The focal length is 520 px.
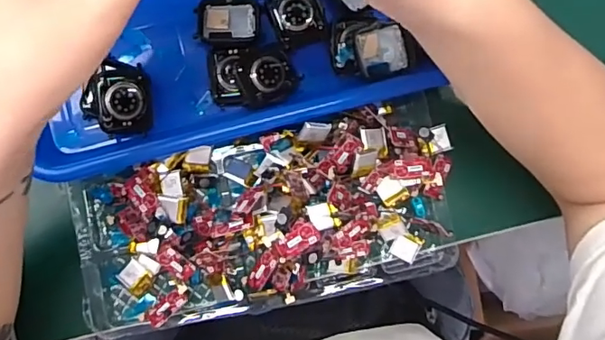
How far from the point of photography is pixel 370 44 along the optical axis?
36.3 centimetres

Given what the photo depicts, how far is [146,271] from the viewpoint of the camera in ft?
1.181

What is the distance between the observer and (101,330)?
354 mm

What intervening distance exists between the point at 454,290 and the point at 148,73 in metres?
0.419

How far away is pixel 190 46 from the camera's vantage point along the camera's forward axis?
359mm

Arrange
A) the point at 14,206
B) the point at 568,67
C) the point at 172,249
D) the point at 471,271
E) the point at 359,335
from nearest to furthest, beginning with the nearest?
the point at 14,206, the point at 568,67, the point at 172,249, the point at 359,335, the point at 471,271

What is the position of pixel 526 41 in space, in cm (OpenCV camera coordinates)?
(10.5, -6.1, 25.3)

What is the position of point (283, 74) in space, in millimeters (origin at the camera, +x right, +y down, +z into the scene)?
(-13, -65, 356)

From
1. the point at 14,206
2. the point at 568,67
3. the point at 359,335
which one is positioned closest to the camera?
the point at 14,206

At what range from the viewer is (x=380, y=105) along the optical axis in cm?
38.0

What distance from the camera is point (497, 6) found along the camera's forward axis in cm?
23.6

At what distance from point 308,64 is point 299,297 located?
0.166m

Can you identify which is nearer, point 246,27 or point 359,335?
point 246,27

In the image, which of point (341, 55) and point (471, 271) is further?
point (471, 271)

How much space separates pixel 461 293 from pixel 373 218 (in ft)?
0.928

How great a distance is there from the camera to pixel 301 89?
0.372 metres

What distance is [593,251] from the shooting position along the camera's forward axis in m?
0.313

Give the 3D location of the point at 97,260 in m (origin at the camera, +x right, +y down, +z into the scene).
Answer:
(-0.144, 0.063, 0.356)

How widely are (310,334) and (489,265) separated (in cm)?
45.3

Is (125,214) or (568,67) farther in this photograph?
(125,214)

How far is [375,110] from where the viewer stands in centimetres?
37.6

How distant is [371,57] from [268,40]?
0.072 m

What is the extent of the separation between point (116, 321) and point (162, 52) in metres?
0.193
